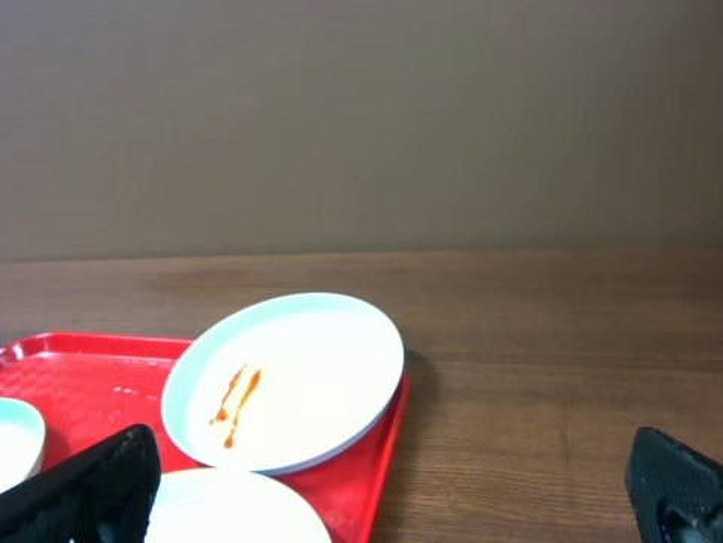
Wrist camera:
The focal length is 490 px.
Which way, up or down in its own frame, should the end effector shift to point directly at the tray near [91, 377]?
down
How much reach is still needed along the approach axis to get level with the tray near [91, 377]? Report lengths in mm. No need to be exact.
278
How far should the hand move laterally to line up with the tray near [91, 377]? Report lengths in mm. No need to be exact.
left 270
